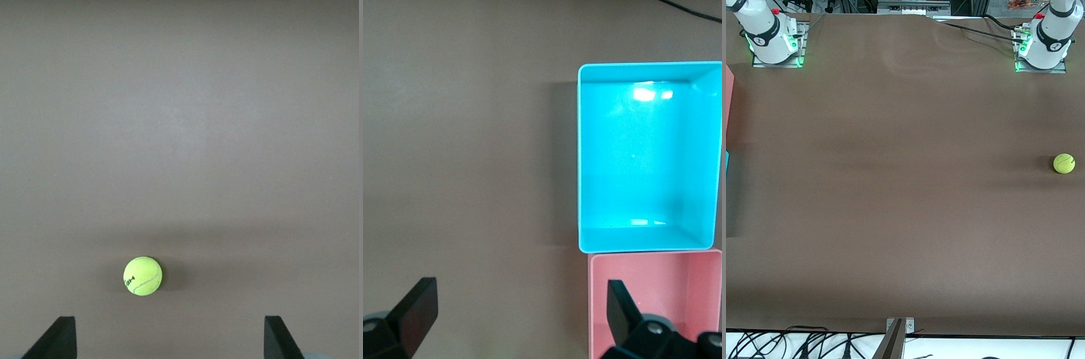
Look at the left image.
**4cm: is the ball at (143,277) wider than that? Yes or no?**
Yes.

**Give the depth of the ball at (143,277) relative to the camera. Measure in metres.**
0.535

